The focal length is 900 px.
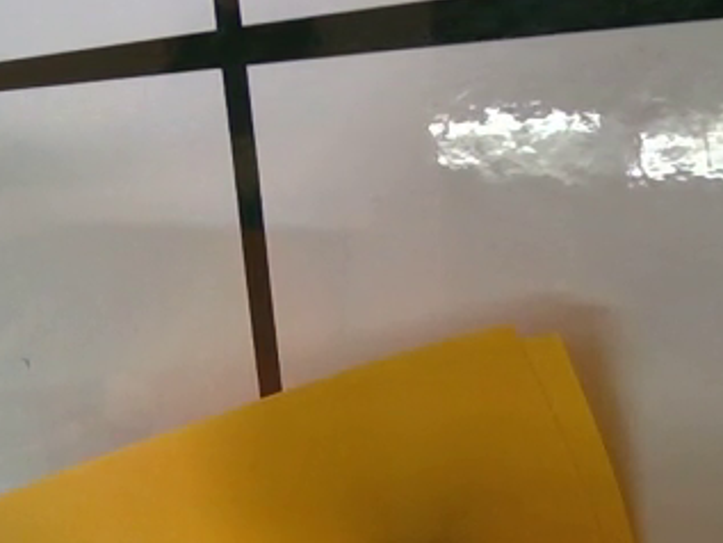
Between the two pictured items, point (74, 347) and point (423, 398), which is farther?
point (74, 347)

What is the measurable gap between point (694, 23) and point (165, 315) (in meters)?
0.074

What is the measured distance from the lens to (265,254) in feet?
0.326

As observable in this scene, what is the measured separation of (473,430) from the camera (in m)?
0.085

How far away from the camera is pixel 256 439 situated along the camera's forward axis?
10.4 centimetres

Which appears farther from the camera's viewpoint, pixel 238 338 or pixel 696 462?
pixel 238 338

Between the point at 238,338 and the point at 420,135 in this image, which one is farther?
the point at 238,338

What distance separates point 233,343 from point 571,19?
5.6cm

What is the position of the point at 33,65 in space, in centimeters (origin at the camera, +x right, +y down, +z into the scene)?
(-4.4, -2.7, 12.2)

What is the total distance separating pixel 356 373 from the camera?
3.61 inches

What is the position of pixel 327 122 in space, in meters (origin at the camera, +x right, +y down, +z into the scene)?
(-0.003, -0.015, 0.089)

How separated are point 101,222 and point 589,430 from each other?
7.1 cm

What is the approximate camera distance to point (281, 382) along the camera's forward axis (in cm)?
10.2

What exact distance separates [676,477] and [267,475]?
49 millimetres

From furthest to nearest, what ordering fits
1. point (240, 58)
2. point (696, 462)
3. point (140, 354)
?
point (140, 354)
point (240, 58)
point (696, 462)

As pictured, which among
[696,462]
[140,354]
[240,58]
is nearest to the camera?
[696,462]

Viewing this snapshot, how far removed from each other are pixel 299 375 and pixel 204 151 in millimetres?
27

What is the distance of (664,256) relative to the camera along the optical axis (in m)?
0.069

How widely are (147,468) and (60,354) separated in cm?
2.7

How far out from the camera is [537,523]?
3.25 inches

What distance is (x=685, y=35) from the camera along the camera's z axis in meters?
0.065

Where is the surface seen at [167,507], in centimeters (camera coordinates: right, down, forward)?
(-2.5, 3.0, 11.6)

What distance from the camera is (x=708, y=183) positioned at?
0.066 m
